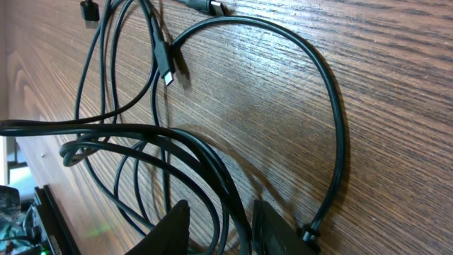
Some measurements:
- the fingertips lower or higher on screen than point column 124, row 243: Higher.
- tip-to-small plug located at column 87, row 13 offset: 13.6 centimetres left / 7.9 centimetres up / 17.7 centimetres forward.
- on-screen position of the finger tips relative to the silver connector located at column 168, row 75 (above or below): Below.
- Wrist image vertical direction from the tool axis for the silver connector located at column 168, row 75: Up.
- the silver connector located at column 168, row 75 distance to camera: 15.1 centimetres.
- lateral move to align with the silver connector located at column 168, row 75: 3.7 centimetres left.
